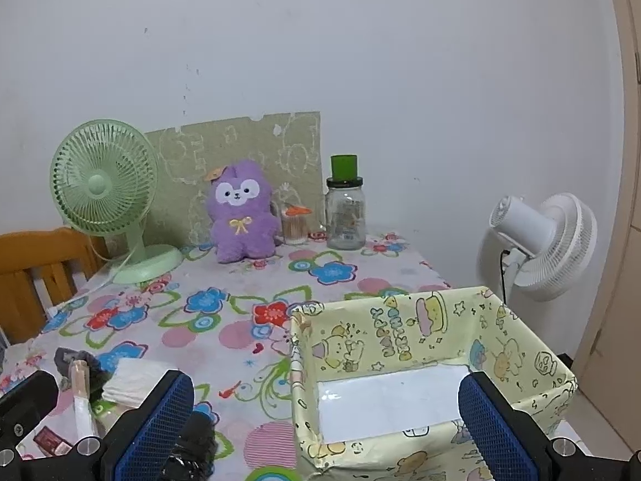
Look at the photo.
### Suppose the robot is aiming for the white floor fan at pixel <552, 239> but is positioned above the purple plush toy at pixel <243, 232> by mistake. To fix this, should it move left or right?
right

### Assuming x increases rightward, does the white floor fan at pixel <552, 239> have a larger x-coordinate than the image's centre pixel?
yes

